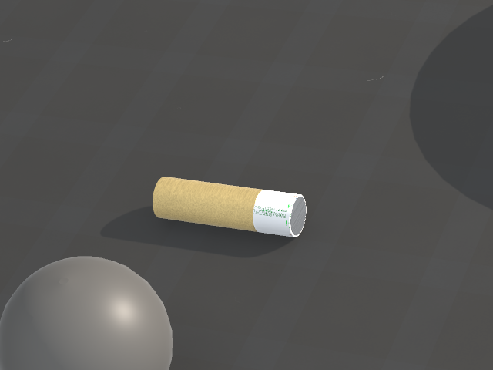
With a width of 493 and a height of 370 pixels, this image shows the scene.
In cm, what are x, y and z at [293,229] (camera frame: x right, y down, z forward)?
(2.0, 1.9, 71.4)

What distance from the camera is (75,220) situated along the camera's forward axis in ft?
2.483

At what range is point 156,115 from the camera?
80.5 cm

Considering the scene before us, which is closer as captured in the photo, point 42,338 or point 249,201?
point 42,338

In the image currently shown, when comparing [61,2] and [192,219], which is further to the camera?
[61,2]

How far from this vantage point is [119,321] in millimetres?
619

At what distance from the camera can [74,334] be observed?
2.013ft

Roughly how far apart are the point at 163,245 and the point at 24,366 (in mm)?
128

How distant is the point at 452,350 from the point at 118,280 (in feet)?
0.436

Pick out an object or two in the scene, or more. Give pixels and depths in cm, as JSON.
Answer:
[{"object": "battery", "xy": [229, 206], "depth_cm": 72.1}]

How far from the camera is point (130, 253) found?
2.405 ft

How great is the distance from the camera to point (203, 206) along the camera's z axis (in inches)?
28.57

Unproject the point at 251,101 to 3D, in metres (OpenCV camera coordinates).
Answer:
(0.002, -0.039, 0.801)

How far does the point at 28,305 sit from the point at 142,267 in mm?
108

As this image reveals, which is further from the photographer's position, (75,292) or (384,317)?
(384,317)

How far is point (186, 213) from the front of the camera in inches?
28.77

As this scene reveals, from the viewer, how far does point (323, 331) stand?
0.676 meters
